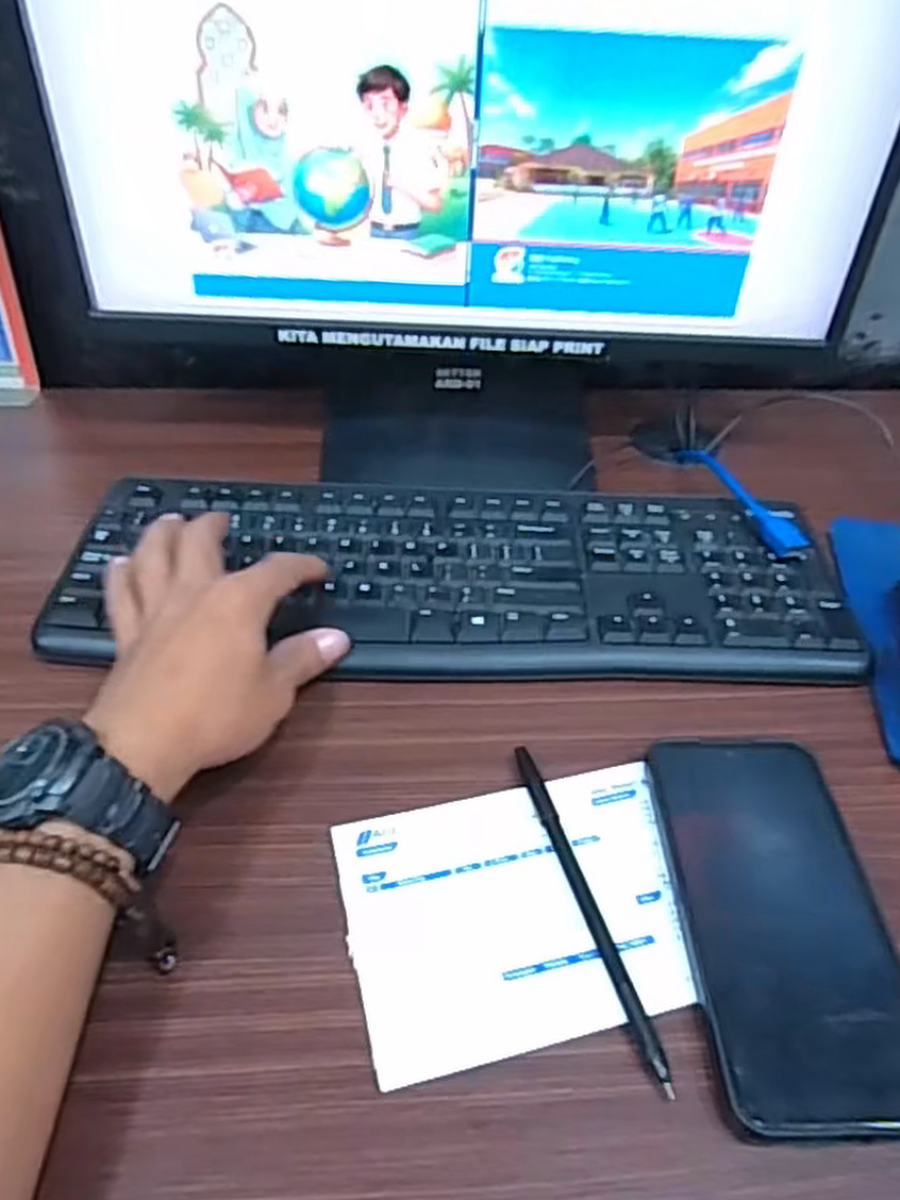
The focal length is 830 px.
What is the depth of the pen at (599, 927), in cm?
33.9
